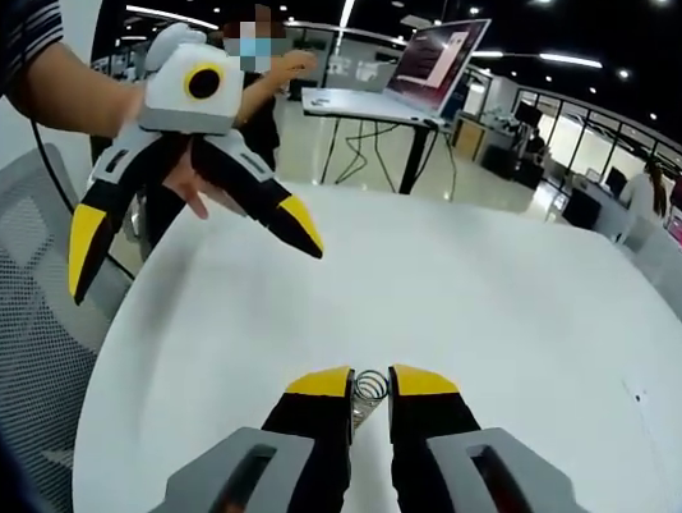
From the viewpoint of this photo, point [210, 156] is 18 centimetres away.
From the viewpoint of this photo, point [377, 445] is 15 centimetres away.
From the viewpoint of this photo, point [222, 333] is 21 centimetres away.
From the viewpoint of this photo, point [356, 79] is 459 centimetres away.
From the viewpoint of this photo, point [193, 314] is 22 centimetres away.
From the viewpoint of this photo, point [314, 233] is 19 centimetres away.
